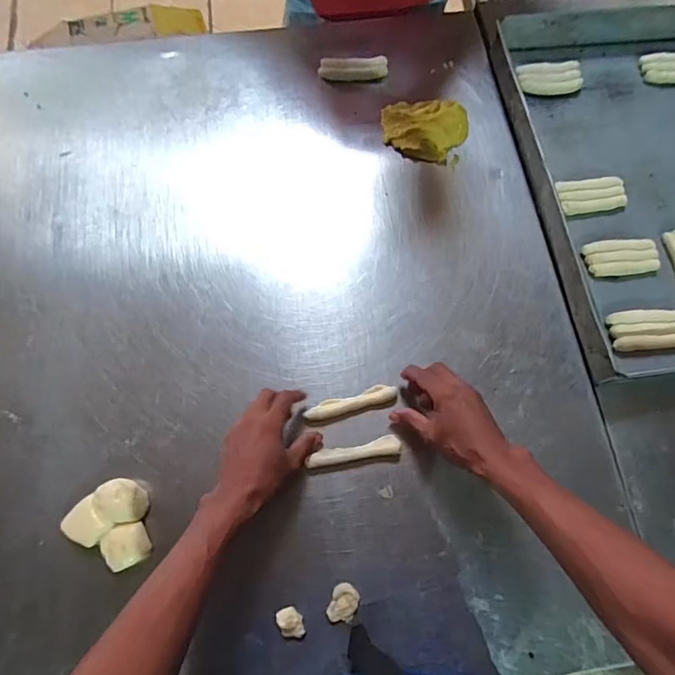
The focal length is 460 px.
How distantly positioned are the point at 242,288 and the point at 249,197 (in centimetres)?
15.6

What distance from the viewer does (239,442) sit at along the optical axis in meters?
0.498

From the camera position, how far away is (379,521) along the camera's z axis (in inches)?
22.17

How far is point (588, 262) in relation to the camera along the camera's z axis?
680 millimetres

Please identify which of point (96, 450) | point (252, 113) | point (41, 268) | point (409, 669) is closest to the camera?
point (409, 669)

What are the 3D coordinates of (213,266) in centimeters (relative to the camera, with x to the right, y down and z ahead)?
(-17.8, -10.2, 67.1)

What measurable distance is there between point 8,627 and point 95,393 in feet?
0.884

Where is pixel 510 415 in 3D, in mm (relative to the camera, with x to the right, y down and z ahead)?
(227, 103, 608)

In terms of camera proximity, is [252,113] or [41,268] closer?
[41,268]

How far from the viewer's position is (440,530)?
0.562 meters

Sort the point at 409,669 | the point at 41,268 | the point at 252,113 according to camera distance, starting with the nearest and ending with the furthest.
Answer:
1. the point at 409,669
2. the point at 41,268
3. the point at 252,113

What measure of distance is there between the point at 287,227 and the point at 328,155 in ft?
0.476

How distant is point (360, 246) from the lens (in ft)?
2.245

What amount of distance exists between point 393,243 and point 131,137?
0.456 meters

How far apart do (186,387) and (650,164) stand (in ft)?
2.638

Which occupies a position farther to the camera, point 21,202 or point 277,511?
point 21,202

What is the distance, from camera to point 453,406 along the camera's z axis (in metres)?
0.514

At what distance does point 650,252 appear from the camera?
0.680m

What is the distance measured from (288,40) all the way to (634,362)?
75.4 centimetres

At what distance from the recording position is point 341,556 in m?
0.552

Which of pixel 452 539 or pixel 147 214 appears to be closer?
pixel 452 539

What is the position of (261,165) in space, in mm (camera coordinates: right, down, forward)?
(-122, -274, 738)

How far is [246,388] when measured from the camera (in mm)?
612
